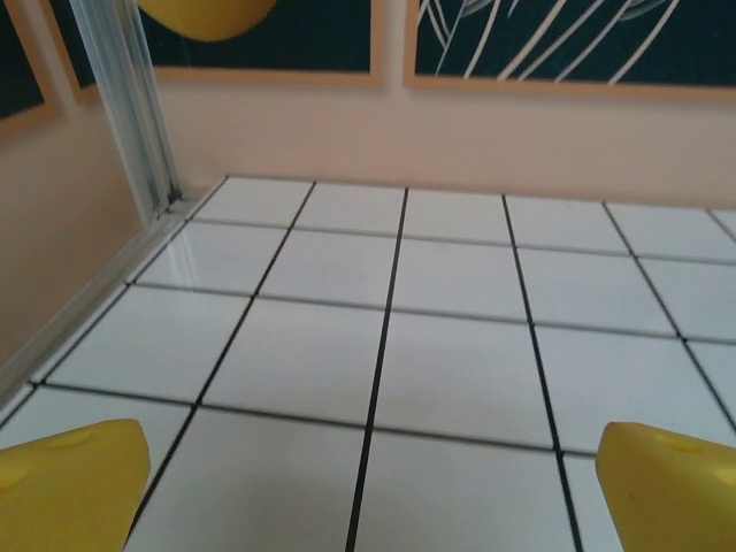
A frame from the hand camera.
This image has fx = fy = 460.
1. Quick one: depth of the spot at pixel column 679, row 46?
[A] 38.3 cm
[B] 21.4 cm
[A]
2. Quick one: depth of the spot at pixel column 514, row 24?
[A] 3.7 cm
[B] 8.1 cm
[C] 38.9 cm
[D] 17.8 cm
[C]
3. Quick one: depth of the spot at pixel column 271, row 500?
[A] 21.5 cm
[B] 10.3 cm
[A]
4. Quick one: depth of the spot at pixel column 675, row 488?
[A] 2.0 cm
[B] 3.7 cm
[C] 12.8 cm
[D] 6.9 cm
[D]
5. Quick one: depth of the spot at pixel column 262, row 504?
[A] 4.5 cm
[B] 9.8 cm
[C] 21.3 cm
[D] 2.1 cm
[C]
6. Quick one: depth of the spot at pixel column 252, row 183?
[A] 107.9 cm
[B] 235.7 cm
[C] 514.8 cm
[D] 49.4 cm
[D]
